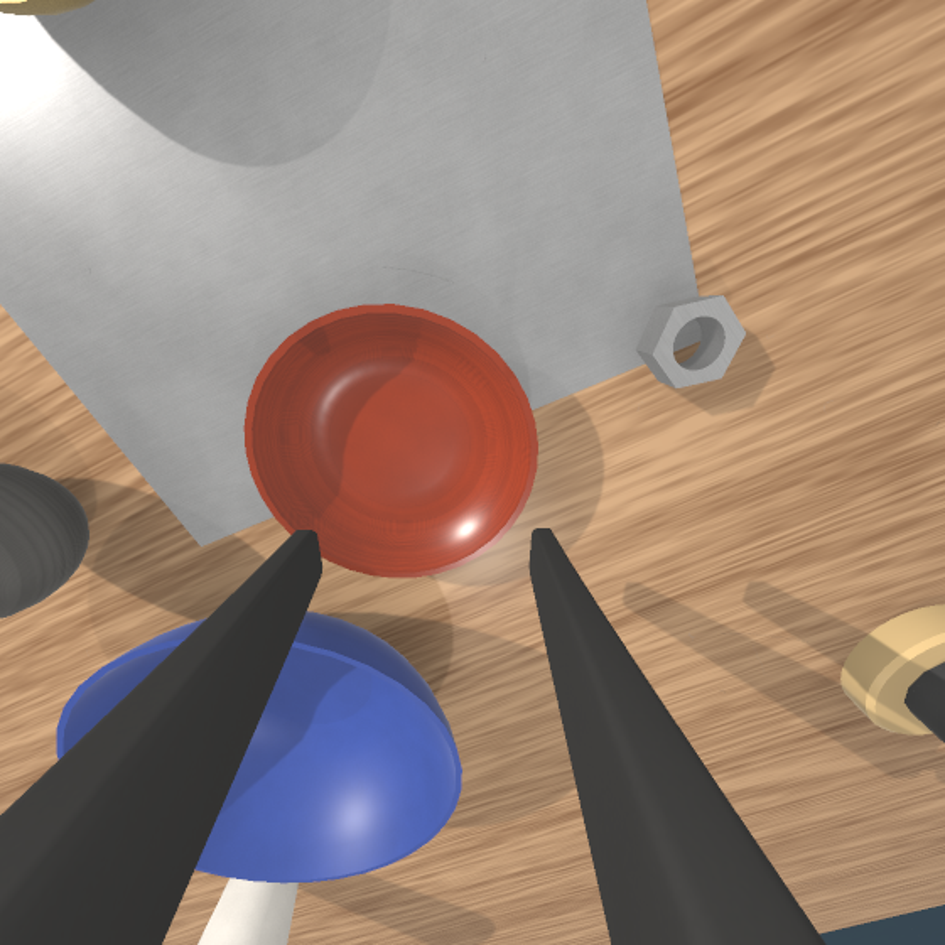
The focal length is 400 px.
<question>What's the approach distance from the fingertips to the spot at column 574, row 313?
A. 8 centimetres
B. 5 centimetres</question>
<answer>A</answer>
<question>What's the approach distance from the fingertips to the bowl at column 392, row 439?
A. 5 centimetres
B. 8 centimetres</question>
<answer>B</answer>
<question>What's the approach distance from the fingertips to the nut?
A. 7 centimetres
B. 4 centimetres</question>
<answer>A</answer>
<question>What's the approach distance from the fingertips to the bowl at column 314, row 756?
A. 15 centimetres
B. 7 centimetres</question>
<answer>B</answer>
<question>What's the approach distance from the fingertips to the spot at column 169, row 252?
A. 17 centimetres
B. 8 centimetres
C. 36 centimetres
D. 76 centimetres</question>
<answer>B</answer>
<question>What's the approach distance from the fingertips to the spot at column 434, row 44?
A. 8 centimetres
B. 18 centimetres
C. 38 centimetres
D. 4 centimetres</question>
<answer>A</answer>
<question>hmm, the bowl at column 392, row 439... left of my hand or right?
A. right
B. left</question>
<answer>B</answer>
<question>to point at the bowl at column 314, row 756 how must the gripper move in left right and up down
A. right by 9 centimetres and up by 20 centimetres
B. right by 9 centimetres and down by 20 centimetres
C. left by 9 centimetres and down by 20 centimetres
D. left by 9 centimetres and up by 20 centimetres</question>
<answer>C</answer>
